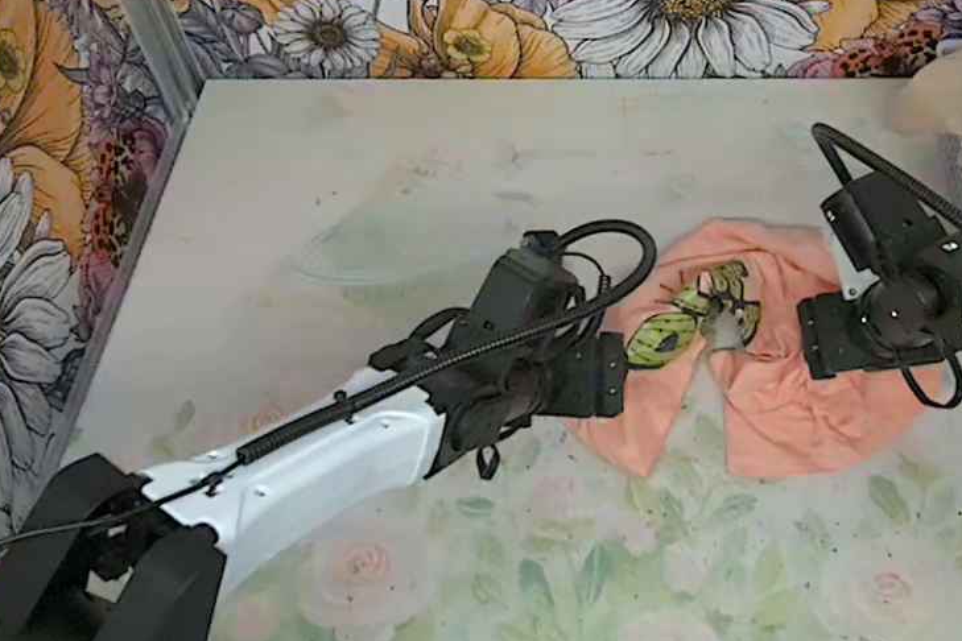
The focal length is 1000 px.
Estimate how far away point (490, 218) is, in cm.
111.0
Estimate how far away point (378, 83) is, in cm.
127.6
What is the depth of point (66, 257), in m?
1.018
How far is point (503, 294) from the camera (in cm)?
69.0
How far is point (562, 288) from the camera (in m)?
0.705
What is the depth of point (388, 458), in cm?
58.0
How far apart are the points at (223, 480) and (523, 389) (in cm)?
25.8
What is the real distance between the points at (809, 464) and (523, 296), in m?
0.384
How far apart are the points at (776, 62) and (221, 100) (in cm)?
69.0
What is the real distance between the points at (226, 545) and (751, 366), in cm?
57.1
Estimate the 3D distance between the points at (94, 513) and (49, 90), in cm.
66.9
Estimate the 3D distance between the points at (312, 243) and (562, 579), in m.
0.454
